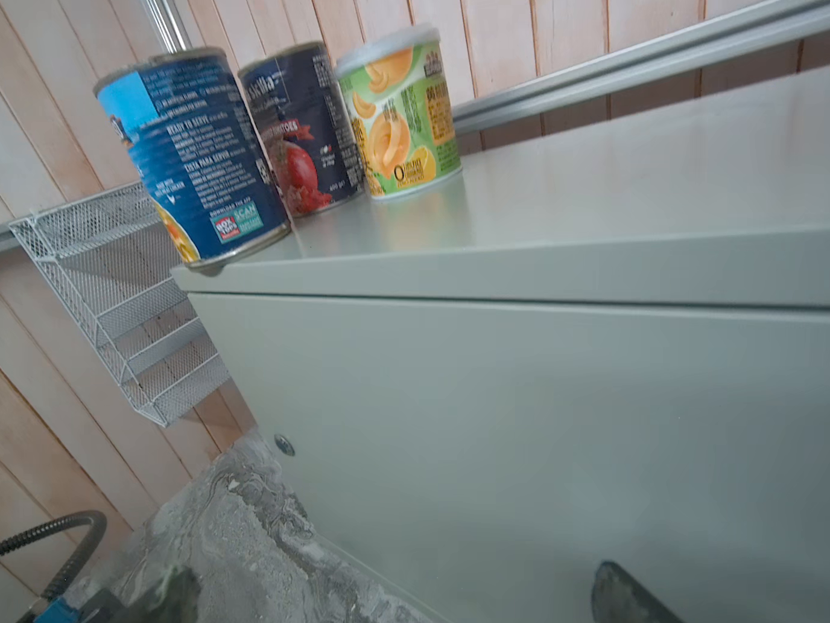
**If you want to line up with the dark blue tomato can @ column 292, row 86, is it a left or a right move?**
left

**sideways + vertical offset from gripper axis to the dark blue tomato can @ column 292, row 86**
left 6.9 cm / up 11.8 cm

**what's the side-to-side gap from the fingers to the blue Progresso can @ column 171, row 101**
left 12.4 cm

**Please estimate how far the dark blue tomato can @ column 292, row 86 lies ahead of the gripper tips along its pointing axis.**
29.2 cm

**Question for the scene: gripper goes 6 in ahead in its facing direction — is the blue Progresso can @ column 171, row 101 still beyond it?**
yes

